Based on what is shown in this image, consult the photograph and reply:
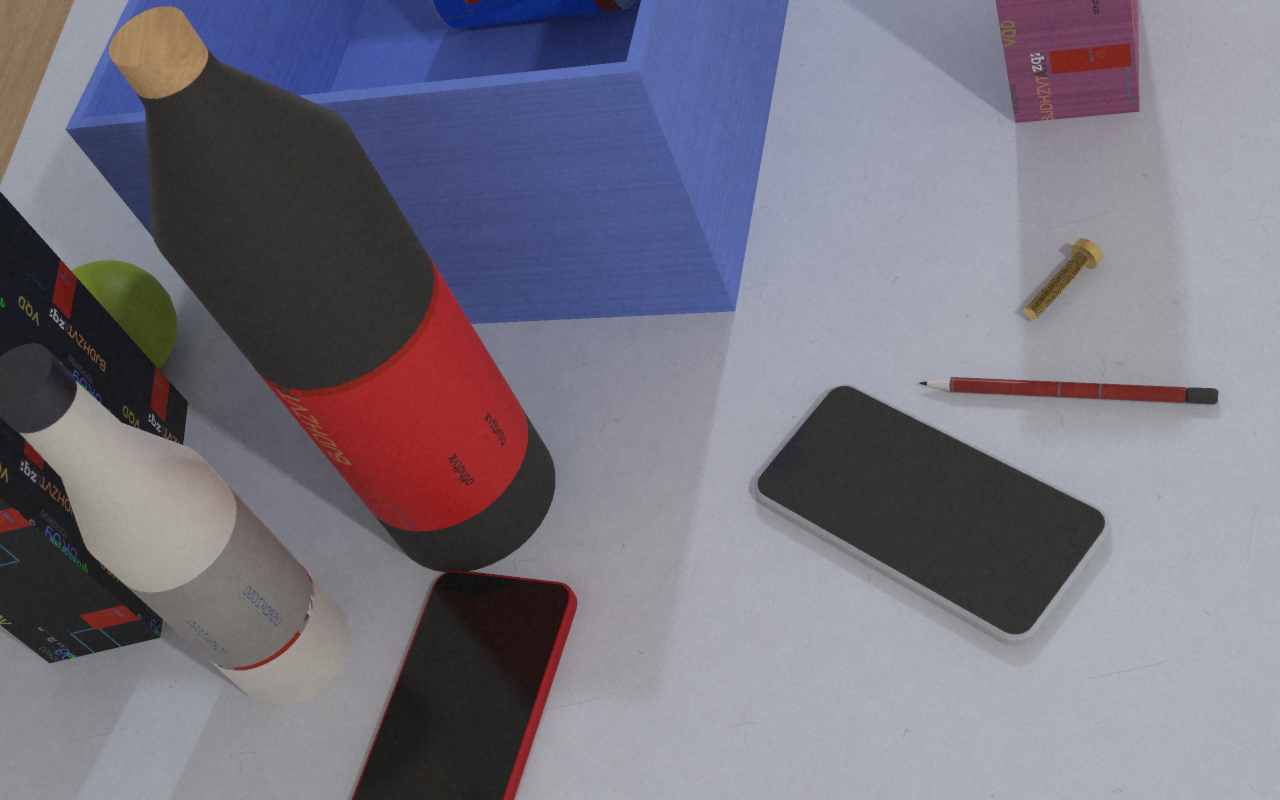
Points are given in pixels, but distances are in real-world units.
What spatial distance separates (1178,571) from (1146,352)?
4.52 inches

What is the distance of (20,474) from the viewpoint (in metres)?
0.74

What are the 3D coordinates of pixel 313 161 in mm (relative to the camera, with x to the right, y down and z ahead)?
(-122, -89, 611)

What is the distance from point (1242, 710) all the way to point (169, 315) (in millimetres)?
593

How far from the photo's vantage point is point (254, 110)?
0.60 meters

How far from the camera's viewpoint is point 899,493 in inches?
28.91

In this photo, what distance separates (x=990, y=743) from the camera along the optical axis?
663mm

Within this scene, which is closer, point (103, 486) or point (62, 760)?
point (103, 486)

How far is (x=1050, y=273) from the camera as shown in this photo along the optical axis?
790 millimetres

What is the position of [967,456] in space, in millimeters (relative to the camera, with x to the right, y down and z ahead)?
(147, 25, 735)

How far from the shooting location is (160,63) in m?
0.57

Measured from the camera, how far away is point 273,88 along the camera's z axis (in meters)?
0.62

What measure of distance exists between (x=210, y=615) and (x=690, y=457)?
0.24m

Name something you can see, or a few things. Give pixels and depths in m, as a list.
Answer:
- phone (934,513): 0.723 m
- bolt (1065,276): 0.773 m

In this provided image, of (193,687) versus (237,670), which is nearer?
(237,670)

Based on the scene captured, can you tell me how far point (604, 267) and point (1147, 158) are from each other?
0.906 feet

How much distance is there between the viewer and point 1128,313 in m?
0.76

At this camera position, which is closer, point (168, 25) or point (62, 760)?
point (168, 25)
